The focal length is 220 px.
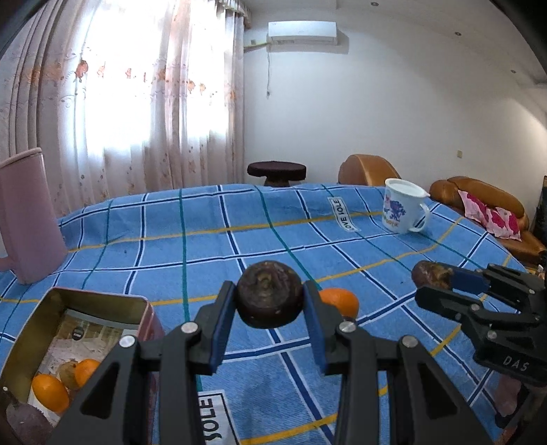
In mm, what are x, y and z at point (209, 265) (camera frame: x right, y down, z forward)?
(-88, 58, 279)

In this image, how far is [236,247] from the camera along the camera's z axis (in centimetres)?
32.3

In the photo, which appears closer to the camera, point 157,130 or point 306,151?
point 157,130

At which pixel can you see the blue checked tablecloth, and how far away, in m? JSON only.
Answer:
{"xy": [212, 245], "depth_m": 0.324}

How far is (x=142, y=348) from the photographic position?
2.46 inches

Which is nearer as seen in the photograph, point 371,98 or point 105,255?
point 105,255

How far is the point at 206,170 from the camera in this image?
184.6 centimetres

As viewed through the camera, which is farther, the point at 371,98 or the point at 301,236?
the point at 371,98

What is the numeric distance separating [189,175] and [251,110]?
1.306 m

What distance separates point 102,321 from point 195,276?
134 millimetres

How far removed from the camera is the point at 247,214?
1.274 feet

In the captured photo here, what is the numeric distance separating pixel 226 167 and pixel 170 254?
1959 mm

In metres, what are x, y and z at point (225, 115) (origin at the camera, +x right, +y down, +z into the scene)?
(-0.480, -1.096, 1.951)

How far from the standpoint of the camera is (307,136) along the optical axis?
234.2cm

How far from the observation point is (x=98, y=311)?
0.153m

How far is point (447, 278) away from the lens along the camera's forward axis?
11.8 cm

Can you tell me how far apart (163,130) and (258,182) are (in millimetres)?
1503

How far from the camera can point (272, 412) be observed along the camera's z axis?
4.30 inches
